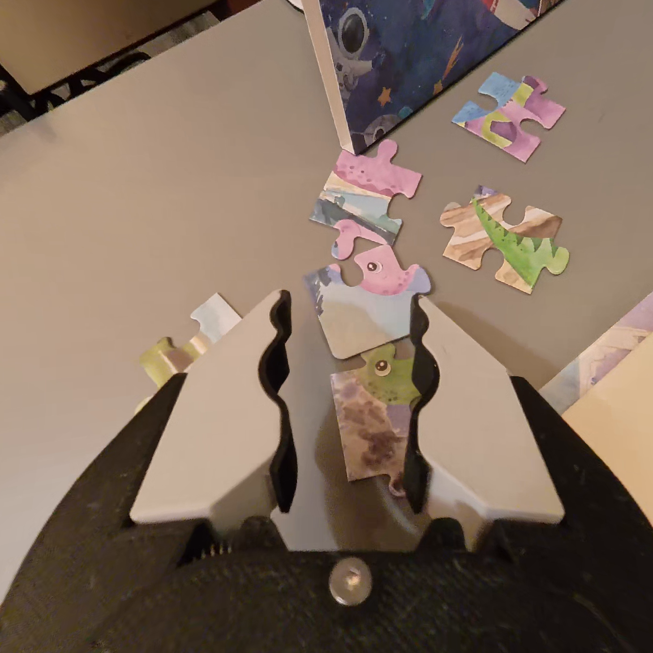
<question>Camera distance of the upright puzzle box at column 415, row 12?
a: 707 mm b: 342 mm c: 166 mm</question>
<answer>c</answer>
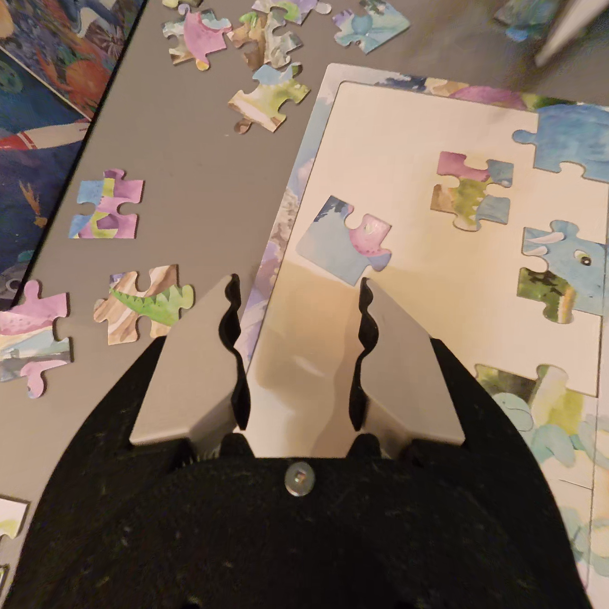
<question>Camera distance of the grey table at column 184, row 197?
a: 366 mm b: 179 mm c: 88 mm d: 746 mm</question>
<answer>b</answer>
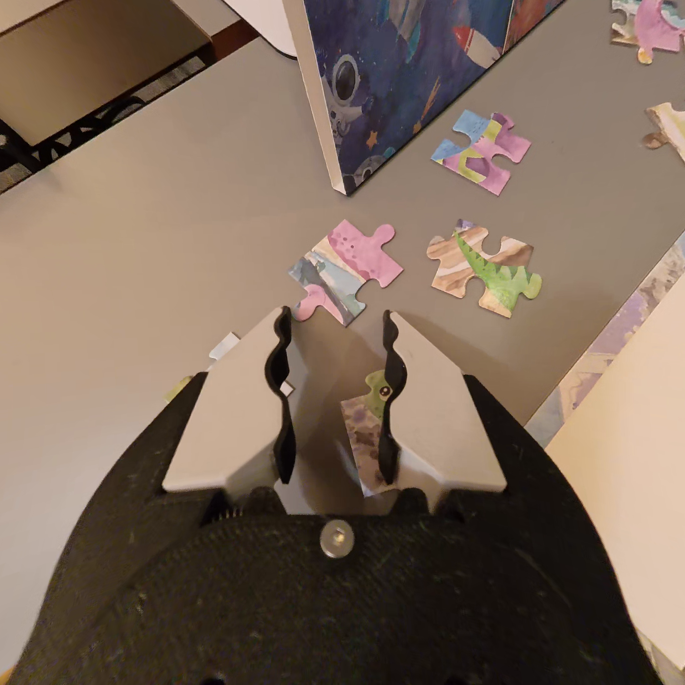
<question>Camera distance of the grey tabletop at column 148, row 222?
a: 166 mm b: 324 mm c: 85 mm</question>
<answer>a</answer>
